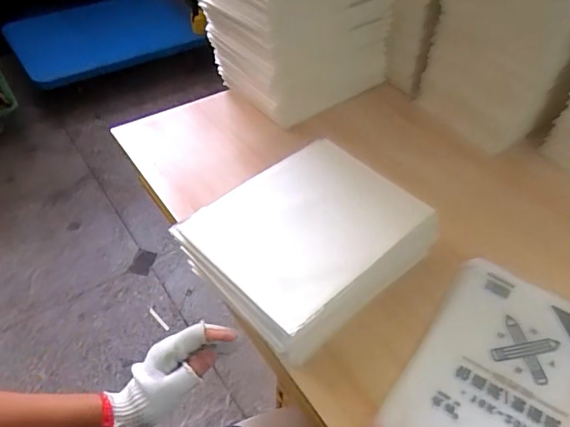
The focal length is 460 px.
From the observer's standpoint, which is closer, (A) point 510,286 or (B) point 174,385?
(B) point 174,385

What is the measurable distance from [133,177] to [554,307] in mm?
1412

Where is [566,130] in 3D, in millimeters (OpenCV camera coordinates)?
(458, -133, 739)

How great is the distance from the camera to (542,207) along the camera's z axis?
30.67 inches

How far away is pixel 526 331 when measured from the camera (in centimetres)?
57.6

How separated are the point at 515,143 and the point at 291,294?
55.3 centimetres

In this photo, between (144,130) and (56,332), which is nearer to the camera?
(144,130)

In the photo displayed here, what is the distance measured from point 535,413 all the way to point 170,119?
2.285 feet

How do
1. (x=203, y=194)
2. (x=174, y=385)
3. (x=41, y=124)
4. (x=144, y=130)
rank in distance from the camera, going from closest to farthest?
(x=174, y=385), (x=203, y=194), (x=144, y=130), (x=41, y=124)

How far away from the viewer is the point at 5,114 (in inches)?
70.14

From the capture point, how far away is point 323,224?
0.536 m

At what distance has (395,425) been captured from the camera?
19.33 inches

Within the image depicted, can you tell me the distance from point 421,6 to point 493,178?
32.1 centimetres

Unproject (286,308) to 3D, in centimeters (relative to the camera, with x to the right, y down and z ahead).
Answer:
(0.2, 9.8, 46.9)

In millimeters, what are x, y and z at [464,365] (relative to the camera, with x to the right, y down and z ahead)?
(220, 187, 545)

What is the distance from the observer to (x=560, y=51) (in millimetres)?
684

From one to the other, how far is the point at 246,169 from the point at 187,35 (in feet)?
4.898

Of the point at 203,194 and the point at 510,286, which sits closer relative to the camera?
the point at 510,286

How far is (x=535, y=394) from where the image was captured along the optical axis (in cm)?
52.0

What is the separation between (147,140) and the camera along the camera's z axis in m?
0.787

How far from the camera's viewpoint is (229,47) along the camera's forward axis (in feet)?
2.576

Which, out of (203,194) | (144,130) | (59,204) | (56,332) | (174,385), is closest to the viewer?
(174,385)

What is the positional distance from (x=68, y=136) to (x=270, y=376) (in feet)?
3.880
